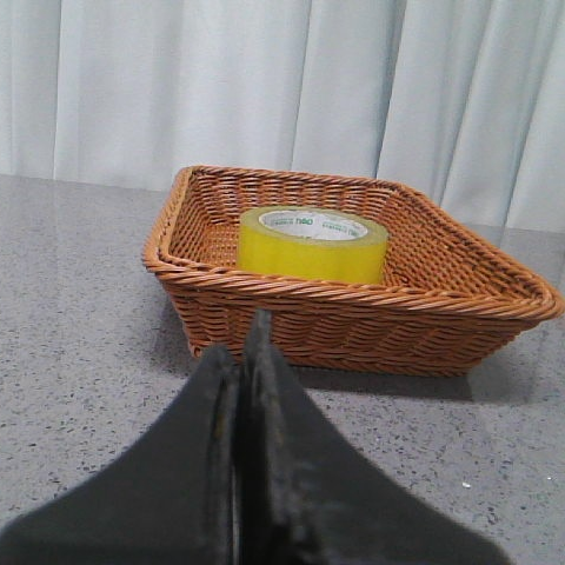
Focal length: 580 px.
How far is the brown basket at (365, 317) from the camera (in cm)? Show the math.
Actual size ≈ 23.9 cm
Edge pixels: (142, 255), (558, 292)
Size in the image = √((558 − 142)² + (292 − 255)²) = 418 px
Depth = focal length × actual size ÷ size in the image = 580 × 23.9 ÷ 418 = 33.2 cm
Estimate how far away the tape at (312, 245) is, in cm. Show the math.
Actual size ≈ 10.6 cm
Edge pixels: (237, 235), (385, 252)
Size in the image = √((385 − 237)² + (252 − 235)²) = 149 px
Depth = focal length × actual size ÷ size in the image = 580 × 10.6 ÷ 149 = 41.3 cm
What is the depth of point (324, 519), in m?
0.061
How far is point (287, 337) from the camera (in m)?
0.326
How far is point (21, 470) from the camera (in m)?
0.245
